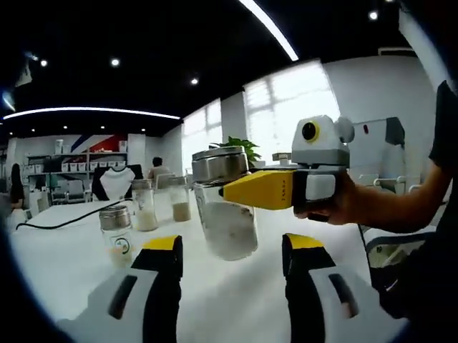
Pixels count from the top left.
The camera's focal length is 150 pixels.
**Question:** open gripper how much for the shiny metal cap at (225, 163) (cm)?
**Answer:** The width of the shiny metal cap at (225, 163) is 2.3 centimeters.

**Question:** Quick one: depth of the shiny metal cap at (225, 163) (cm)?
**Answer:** In this image, the depth of the shiny metal cap at (225, 163) is roughly 10.2 centimeters.

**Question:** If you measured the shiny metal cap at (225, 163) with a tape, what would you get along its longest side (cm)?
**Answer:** End to end, the shiny metal cap at (225, 163) spans about 4.0 centimeters.

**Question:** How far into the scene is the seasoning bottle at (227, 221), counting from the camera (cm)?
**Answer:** From where the picture was taken, the seasoning bottle at (227, 221) is about 10.1 centimeters away.

